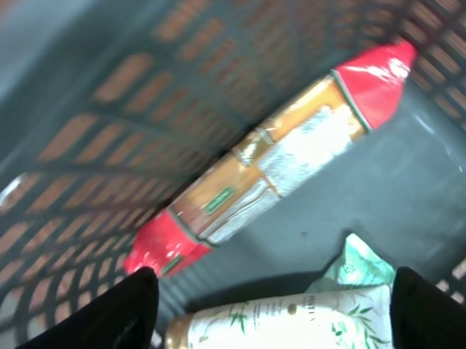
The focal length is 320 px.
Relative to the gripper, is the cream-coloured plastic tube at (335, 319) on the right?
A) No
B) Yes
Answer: B) Yes
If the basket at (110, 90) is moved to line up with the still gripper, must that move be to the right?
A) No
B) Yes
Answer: B) Yes
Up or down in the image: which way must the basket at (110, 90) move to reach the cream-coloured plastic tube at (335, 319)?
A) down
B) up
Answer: A) down
